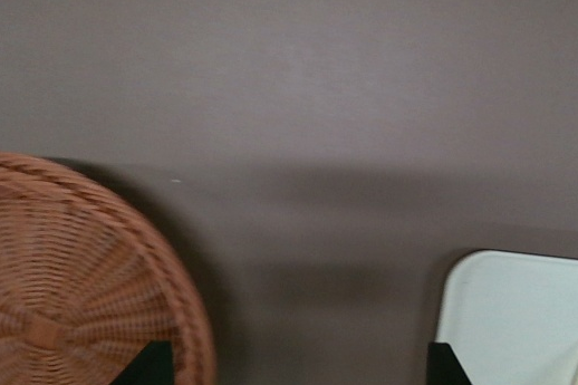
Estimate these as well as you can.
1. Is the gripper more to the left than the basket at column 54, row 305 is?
No.
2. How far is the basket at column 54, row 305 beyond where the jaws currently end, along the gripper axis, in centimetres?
About 18.0cm.
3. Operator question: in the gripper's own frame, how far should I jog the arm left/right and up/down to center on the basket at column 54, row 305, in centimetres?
Left: 21.6cm and down: 5.6cm.
